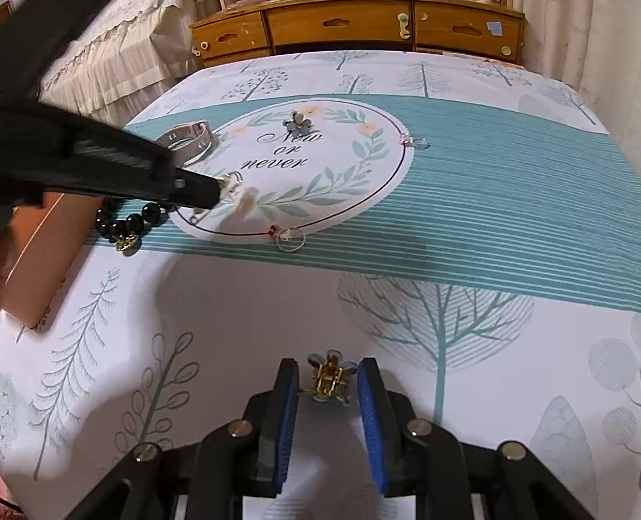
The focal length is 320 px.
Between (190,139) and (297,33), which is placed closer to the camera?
(190,139)

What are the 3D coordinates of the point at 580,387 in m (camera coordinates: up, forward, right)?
(-0.056, 0.100, 0.120)

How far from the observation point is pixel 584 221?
159 mm

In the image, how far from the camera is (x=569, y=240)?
152 mm

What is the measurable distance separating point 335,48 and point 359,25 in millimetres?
127

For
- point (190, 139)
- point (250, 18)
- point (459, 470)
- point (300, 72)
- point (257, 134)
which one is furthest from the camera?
point (250, 18)

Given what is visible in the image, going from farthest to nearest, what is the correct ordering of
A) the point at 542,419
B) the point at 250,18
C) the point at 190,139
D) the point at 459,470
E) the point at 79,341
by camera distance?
1. the point at 250,18
2. the point at 190,139
3. the point at 79,341
4. the point at 542,419
5. the point at 459,470

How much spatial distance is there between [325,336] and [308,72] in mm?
370

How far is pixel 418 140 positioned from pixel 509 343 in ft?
0.563

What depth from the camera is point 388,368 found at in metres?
0.126

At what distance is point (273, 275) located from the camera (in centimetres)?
16.6

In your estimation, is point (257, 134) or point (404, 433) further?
point (257, 134)

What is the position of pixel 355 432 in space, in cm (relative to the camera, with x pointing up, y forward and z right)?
(-6.8, 11.1, 1.4)

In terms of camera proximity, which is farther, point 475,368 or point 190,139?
point 190,139

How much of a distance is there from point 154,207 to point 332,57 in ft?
1.177

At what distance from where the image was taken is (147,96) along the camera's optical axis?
3.704 feet

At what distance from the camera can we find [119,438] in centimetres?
11.8

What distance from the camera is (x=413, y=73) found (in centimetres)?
33.3

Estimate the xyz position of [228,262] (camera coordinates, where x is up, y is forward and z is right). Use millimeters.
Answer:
(-1, 177, -53)

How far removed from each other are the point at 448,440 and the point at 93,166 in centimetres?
12.4

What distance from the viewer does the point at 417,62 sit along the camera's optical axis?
361 mm

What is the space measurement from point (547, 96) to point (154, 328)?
18.56 inches

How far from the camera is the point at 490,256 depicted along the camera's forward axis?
0.153m
